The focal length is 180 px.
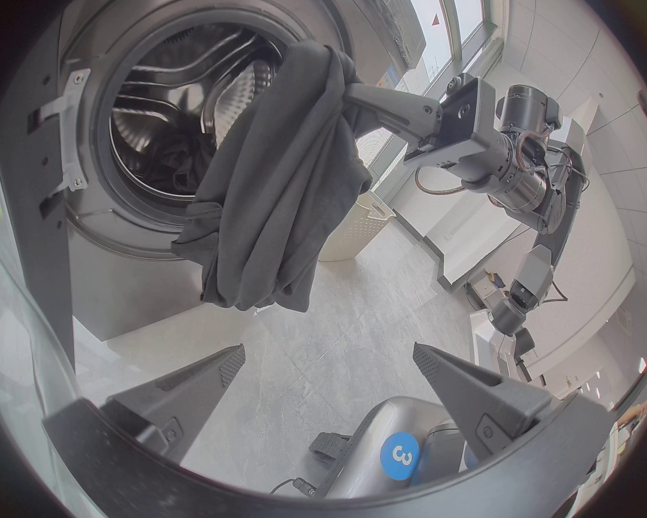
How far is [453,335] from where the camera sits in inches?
45.12

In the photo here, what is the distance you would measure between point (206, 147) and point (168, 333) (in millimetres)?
467

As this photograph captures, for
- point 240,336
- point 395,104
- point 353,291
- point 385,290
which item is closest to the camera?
point 395,104

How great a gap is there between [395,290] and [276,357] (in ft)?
2.877

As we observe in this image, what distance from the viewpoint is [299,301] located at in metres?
0.201

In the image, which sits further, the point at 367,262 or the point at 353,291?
the point at 367,262

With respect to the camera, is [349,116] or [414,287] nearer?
[349,116]

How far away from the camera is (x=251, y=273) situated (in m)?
0.140

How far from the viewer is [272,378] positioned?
1.429 ft

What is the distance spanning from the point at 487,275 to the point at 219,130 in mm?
2657

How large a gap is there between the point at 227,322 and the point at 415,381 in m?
0.822

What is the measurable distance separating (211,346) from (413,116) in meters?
0.588

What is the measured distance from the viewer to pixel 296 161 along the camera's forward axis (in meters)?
0.110

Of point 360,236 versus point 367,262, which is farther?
point 367,262

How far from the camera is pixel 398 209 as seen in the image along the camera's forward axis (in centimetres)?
222.2

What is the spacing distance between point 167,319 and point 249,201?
0.496m

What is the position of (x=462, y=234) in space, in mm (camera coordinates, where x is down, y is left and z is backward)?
(-330, -1875, -2024)

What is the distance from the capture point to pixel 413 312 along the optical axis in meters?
1.052

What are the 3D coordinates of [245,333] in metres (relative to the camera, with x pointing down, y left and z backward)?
(0.221, 0.232, -0.484)

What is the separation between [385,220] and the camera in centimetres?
85.8

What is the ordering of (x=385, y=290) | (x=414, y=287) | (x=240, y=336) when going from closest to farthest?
(x=240, y=336), (x=385, y=290), (x=414, y=287)

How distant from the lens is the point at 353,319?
749 mm

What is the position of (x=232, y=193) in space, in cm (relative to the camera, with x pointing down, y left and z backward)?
(-4.6, 6.5, -11.4)
